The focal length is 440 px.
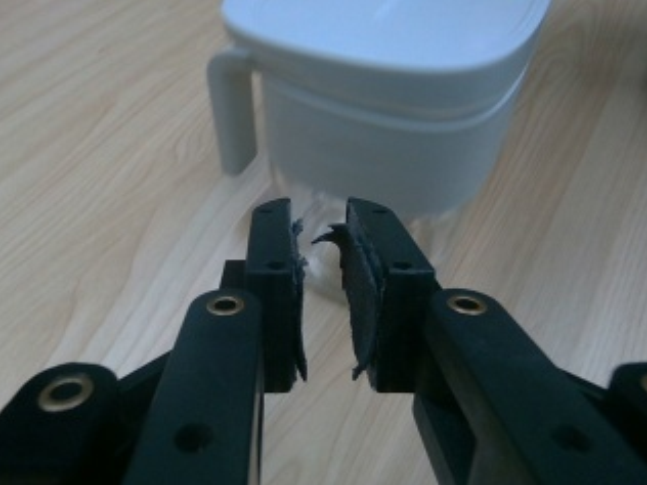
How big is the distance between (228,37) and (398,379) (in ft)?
1.069

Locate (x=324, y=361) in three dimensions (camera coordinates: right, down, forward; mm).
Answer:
(0, 49, 185)

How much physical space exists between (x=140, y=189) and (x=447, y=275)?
170 mm

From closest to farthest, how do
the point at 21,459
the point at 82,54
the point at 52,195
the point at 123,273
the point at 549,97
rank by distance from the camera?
the point at 21,459 → the point at 123,273 → the point at 52,195 → the point at 549,97 → the point at 82,54

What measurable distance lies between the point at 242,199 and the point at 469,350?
190 mm

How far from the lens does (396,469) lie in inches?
6.32

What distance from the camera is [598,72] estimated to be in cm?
30.0

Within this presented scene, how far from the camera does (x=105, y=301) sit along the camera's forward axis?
0.654ft

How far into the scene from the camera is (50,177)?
0.815 feet

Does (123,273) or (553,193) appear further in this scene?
(553,193)

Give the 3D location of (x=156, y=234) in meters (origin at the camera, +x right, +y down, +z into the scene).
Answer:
(-0.087, -0.004, 0.223)

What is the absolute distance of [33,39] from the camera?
34.2 cm

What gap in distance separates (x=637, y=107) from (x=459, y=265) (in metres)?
0.167

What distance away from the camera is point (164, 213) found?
0.231m

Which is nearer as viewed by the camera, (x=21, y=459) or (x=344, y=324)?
(x=21, y=459)

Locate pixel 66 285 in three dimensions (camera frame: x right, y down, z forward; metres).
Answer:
(-0.125, 0.021, 0.204)

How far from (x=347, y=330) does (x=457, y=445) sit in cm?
12.5

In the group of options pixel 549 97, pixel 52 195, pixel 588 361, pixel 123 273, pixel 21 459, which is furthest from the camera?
pixel 549 97

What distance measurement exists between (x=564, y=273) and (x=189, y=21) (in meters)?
0.327

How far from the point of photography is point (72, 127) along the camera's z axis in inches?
10.81

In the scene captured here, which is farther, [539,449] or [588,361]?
[588,361]

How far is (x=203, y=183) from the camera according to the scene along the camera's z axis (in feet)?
0.803

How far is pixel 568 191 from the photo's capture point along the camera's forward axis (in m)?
0.242
